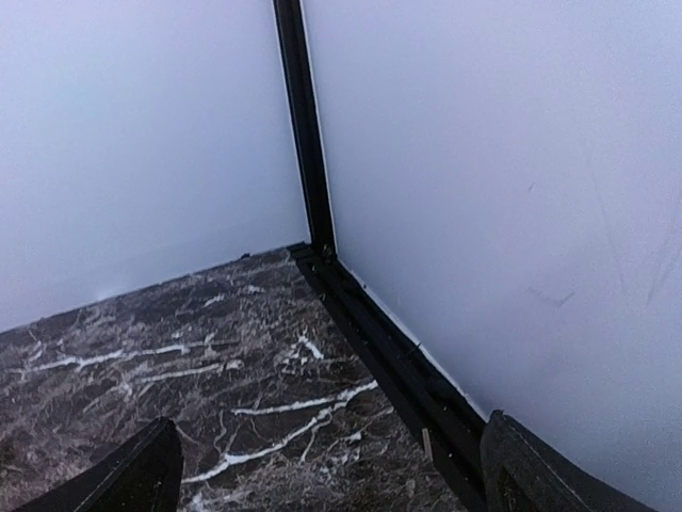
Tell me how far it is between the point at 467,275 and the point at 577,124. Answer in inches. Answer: Around 5.8 inches.
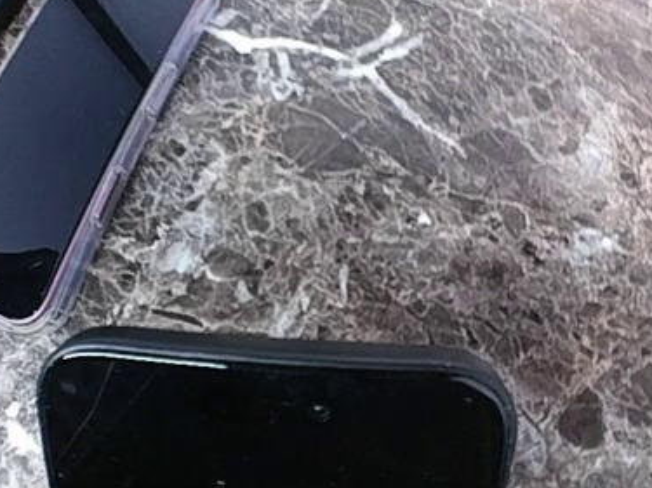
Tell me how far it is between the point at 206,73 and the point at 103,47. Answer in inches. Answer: Around 1.6 inches.
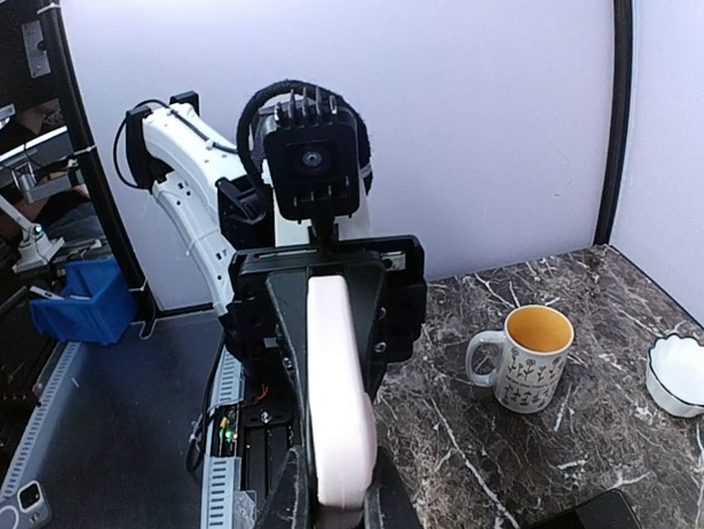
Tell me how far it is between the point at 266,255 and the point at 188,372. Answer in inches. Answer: Around 19.0 inches.
